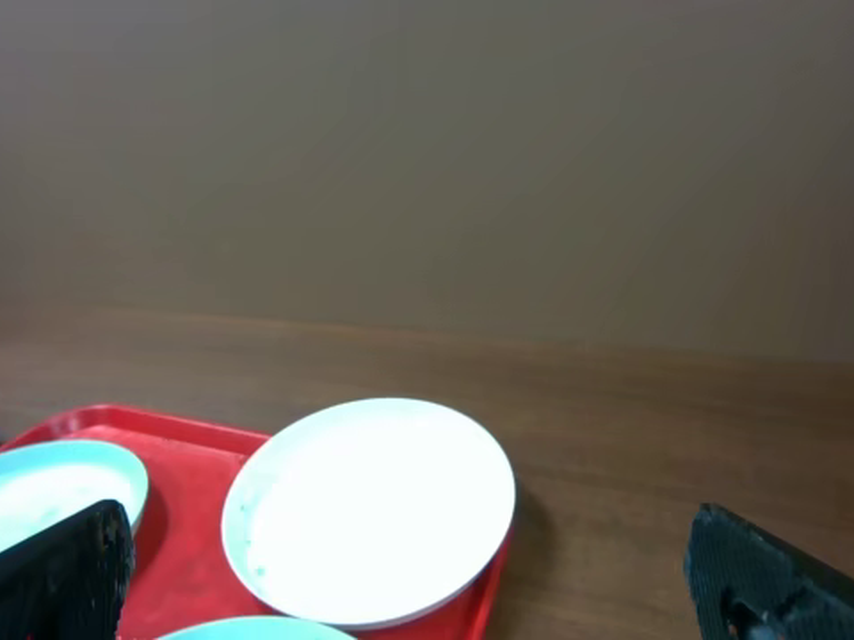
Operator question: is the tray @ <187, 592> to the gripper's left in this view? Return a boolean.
true
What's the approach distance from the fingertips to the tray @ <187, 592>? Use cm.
The tray @ <187, 592> is 16.6 cm ahead.
